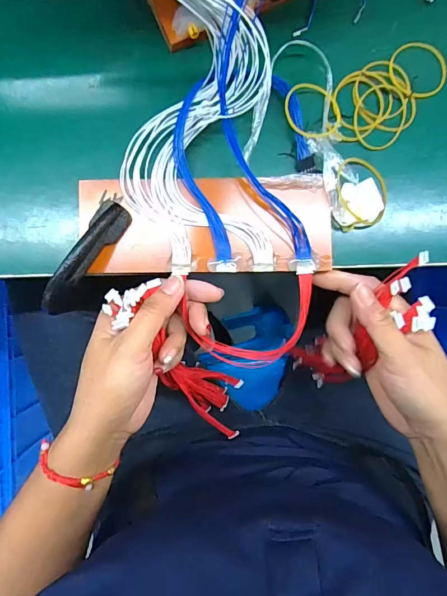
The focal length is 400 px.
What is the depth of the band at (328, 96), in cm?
30.9
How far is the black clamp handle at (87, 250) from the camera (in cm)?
29.7
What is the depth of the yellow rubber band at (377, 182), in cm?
30.9
